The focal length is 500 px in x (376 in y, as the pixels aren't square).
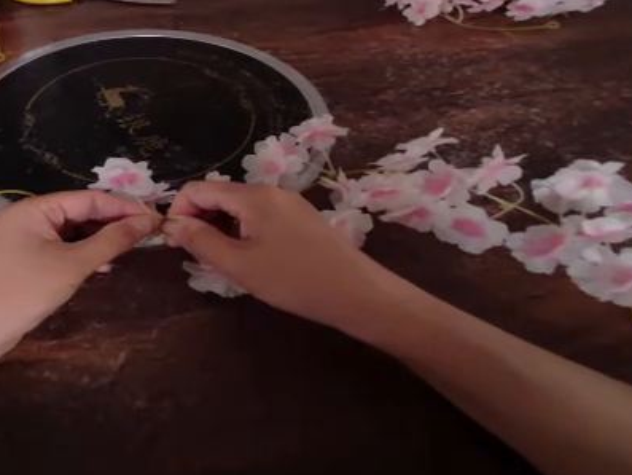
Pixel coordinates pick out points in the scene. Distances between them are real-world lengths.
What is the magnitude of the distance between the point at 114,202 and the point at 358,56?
33.0 cm

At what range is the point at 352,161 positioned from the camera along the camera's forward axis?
0.396m

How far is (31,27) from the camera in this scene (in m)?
0.416

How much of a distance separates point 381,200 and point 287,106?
15.1 centimetres

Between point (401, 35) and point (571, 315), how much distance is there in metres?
0.351

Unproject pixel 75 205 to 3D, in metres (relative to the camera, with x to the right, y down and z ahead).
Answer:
(-0.132, -0.018, 0.263)

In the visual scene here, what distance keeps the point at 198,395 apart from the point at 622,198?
11.83 inches

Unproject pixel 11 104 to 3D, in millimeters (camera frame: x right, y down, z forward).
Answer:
(-252, -141, 356)

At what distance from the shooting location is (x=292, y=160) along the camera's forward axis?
13.70 inches

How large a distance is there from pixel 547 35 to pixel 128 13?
1.413 feet

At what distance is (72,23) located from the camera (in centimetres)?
43.2

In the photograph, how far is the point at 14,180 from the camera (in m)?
0.320

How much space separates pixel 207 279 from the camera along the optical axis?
0.967 ft

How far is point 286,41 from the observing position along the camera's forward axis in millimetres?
474

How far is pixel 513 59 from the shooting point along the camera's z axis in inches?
20.28

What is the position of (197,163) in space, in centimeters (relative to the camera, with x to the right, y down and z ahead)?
(-8.4, -6.8, 36.3)

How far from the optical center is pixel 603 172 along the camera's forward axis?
38.0cm
